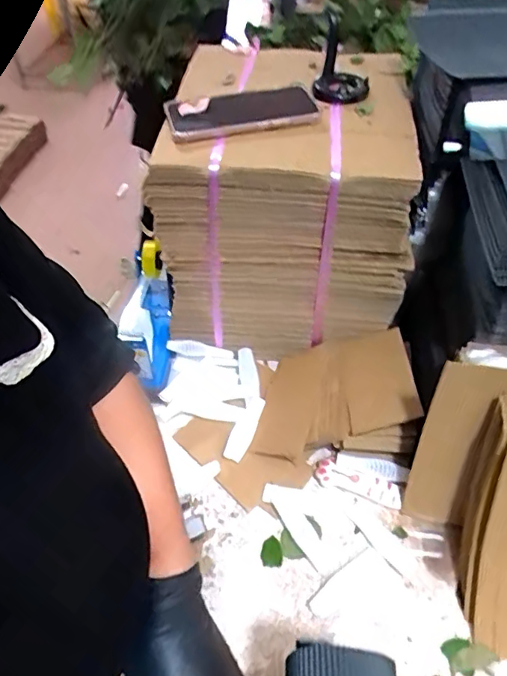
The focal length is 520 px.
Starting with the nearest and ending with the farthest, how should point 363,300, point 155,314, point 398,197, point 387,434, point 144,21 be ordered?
point 398,197 → point 387,434 → point 363,300 → point 155,314 → point 144,21

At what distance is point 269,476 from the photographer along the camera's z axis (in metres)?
0.62

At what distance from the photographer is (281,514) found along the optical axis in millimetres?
594

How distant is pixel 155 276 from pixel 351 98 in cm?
33.5

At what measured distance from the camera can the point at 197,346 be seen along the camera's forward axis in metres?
0.74

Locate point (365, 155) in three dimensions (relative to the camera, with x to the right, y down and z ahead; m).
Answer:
(0.131, -0.214, 0.612)

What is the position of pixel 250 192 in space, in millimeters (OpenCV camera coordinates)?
(-3, -153, 549)

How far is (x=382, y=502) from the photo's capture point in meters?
0.61

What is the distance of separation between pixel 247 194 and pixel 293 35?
0.71m

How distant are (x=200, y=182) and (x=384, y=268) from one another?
248 mm

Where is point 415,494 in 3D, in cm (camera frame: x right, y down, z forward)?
(18.8, 18.2, 60.7)

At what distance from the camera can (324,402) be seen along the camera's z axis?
0.67m

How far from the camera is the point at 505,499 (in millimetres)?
536

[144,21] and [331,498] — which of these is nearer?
[331,498]

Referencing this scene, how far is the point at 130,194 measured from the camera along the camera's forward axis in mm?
2209

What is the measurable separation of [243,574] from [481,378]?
12.49 inches

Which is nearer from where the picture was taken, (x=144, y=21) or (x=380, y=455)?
(x=380, y=455)

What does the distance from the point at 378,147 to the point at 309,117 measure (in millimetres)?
86

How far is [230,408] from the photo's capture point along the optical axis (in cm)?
68.1

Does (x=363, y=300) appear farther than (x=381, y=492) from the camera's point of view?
Yes

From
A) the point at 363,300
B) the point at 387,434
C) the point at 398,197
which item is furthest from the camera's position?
the point at 363,300

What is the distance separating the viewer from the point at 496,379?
47.9 centimetres

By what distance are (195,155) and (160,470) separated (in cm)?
32.0
